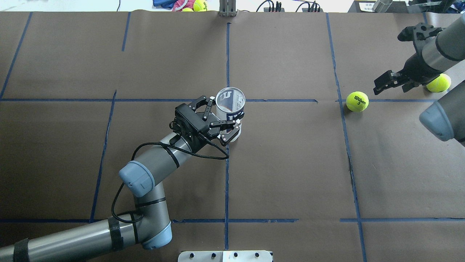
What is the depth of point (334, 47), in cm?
98.1
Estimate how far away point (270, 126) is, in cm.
86.1
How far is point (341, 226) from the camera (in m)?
0.753
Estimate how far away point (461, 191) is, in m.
0.792
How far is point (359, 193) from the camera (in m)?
0.787
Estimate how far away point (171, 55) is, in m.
0.969
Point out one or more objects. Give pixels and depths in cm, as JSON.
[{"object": "small metal cup", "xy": [379, 4], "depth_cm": 107.4}, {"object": "aluminium frame post", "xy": [227, 8], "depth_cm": 99.1}, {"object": "pink cloth", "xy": [177, 4], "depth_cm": 116.7}, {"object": "blue cloth", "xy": [169, 4], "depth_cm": 117.3}, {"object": "black power strip", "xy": [267, 6], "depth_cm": 114.3}]
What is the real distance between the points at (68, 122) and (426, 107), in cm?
123.7
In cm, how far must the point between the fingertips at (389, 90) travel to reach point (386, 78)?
11.3
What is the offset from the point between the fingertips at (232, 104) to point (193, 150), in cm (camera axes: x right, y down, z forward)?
-9.0, 11.6, -9.7
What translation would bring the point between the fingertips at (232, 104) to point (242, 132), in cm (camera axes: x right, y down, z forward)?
3.4, 7.5, 16.5
